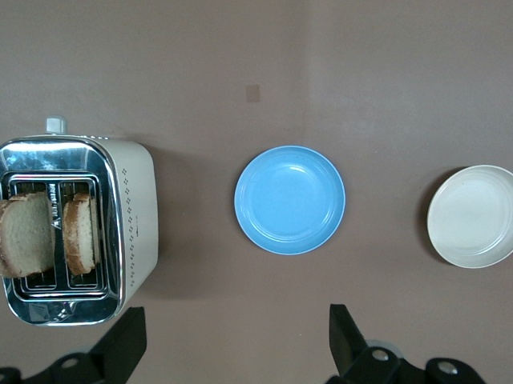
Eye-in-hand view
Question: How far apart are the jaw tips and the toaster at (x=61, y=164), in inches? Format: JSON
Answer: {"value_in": 12.8}

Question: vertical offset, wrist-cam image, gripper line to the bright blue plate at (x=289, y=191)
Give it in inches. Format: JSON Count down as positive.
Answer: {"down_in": -1.3}

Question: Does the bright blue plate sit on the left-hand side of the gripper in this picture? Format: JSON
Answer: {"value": false}

